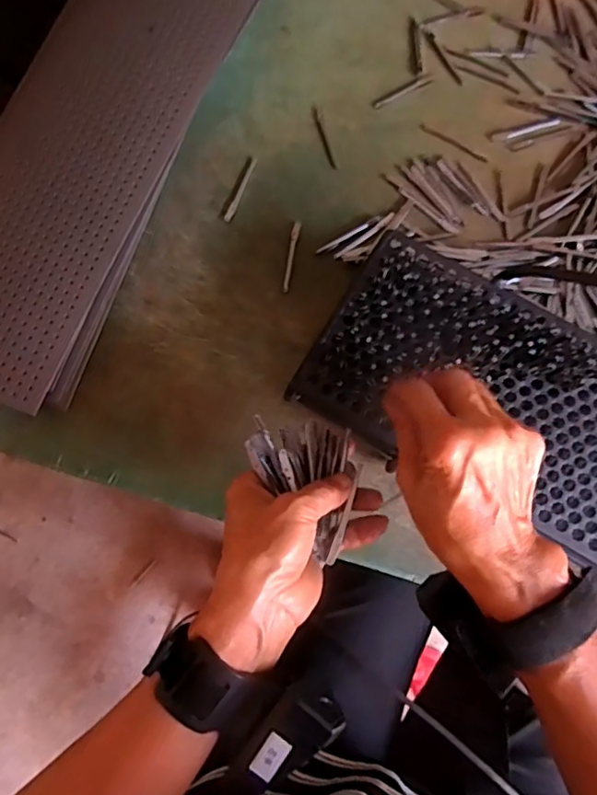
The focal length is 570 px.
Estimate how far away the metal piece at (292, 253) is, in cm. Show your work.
Endpoints: (297, 221), (283, 292)
True size ≈ 6.4 cm
Size in pixels = √((297 - 283)² + (292 - 221)²) = 72 px
Distance from the camera = focal length · true size / size in pixels = 570 · 6.4 / 72 = 50.7 cm
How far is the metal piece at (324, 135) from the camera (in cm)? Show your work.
Endpoints: (314, 105), (333, 169)
True size ≈ 6.2 cm
Size in pixels = √((333 - 314)² + (169 - 105)²) = 67 px
Distance from the camera = focal length · true size / size in pixels = 570 · 6.2 / 67 = 52.7 cm
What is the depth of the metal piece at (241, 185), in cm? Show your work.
Endpoints: (254, 156), (225, 222)
True size ≈ 6.4 cm
Size in pixels = √((254 - 225)² + (222 - 156)²) = 72 px
Distance from the camera = focal length · true size / size in pixels = 570 · 6.4 / 72 = 50.7 cm
